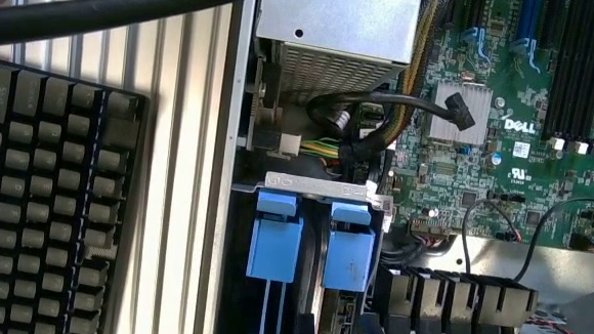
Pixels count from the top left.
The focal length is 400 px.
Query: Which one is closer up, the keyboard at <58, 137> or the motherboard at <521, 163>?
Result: keyboard
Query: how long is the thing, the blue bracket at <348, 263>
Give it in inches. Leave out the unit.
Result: 1.5
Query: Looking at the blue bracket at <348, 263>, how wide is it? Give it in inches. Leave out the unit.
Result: 0.8
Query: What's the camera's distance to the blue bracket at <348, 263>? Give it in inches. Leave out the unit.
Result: 7.1
